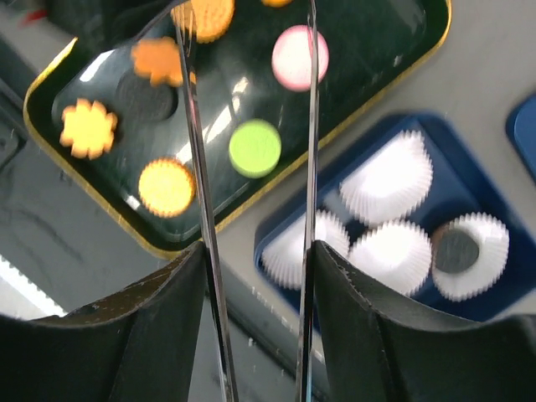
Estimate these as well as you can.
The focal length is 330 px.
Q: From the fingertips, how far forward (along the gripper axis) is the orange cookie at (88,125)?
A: 5.5 in along the approach axis.
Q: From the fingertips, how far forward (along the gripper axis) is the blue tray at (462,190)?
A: 4.9 in along the approach axis.
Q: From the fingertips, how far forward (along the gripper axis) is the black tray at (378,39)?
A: 7.6 in along the approach axis.
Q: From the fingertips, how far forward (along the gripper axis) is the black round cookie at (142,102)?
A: 5.9 in along the approach axis.
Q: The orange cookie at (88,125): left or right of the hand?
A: Left for the orange cookie at (88,125).
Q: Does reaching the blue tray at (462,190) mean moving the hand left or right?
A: right
